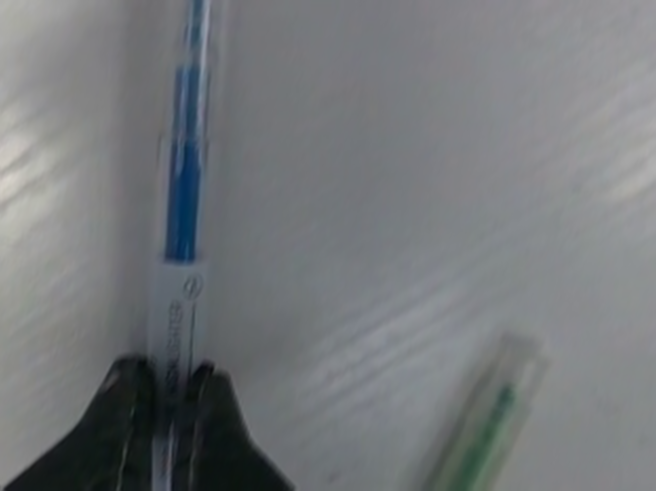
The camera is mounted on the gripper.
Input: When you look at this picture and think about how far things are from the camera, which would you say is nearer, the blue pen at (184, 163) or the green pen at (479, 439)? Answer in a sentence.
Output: That would be the blue pen.
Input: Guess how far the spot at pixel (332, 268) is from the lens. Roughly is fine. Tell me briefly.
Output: Depth: 15 cm.
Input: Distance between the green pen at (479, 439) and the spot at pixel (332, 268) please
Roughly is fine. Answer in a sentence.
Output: They're about 5 cm apart.
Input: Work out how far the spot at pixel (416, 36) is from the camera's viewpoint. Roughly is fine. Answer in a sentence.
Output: The camera is 14 cm from the spot at pixel (416, 36).
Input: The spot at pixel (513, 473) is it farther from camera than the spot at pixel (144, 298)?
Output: Yes
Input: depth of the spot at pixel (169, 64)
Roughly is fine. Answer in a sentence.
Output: That's 13 cm.
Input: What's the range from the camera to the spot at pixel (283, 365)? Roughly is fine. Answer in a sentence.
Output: The spot at pixel (283, 365) sits about 15 cm away.
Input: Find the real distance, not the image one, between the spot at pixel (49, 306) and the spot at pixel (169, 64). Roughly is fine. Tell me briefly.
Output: Roughly 5 cm in a straight line.
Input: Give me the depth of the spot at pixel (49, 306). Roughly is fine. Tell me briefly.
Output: Looks like 14 cm.
